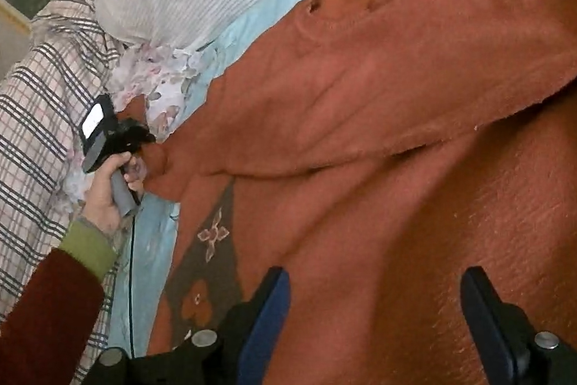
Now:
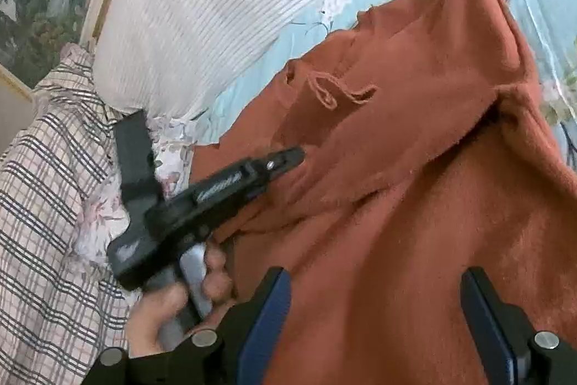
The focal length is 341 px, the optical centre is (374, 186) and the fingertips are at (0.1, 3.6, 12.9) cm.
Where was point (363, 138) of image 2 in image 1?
[404, 82]
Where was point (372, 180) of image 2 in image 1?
[418, 132]
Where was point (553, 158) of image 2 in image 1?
out of view
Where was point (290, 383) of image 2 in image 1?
[297, 374]
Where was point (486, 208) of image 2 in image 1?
[576, 189]
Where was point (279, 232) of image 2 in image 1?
[290, 182]
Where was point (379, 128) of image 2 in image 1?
[426, 74]
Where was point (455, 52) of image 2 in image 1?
[529, 0]
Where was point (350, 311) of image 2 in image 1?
[380, 291]
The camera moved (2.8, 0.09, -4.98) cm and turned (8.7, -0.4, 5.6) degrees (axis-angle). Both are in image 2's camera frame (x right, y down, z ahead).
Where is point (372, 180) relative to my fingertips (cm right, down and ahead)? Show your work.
Match in image 1: (418, 132)
Lens distortion: small
Without the rotation = (418, 132) rotated by (-8.7, 0.4, -5.6) degrees = (417, 180)
Parallax in x = 417 - 372 = 45 px
Pixels from centre = 417 - 374 = 43 px
Depth = (focal length · move right - pixels from centre · move ahead) / parallax = (341 · 2.8 - 43 · (-4.98)) / 45 = (954.8 - (-214.14)) / 45 = 1168.94 / 45 = 26.0 cm
Right of the camera = (x - centre x) · depth / focal length = (372 - 374) · 26.0 / 341 = -0.2 cm
Down from the camera = (y - centre y) · depth / focal length = (180 - 186) · 26.0 / 341 = -0.5 cm
From the fingertips = (right, down, depth) - fingertips = (-0.2, -0.5, 26.0) - (0.1, 3.6, 12.9) = (-0.3, -4.1, 13.1) cm
Is that point where the fingertips would close? no
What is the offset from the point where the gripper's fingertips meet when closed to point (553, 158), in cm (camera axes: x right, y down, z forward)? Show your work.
Match in image 1: out of view, so can't triangulate
Depth by eye ≈ 14.5 cm
Right of the camera ≈ 8.5 cm
Down from the camera ≈ -1.3 cm
From the fingertips = (right, down, depth) - fingertips = (8.5, -1.3, 14.5) - (0.1, 3.6, 12.9) = (8.4, -4.9, 1.6) cm
Is that point where the fingertips would close? no
